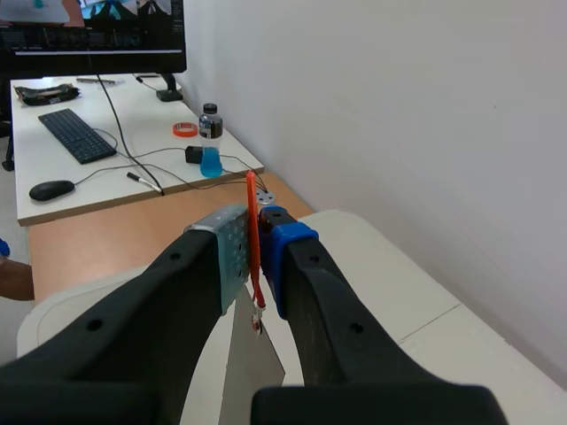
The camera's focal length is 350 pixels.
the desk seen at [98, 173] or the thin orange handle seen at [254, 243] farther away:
the desk
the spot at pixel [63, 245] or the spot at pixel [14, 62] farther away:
the spot at pixel [14, 62]
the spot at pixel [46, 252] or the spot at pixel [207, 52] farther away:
the spot at pixel [207, 52]
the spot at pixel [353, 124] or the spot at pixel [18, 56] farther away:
the spot at pixel [18, 56]
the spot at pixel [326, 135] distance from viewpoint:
88.9 cm
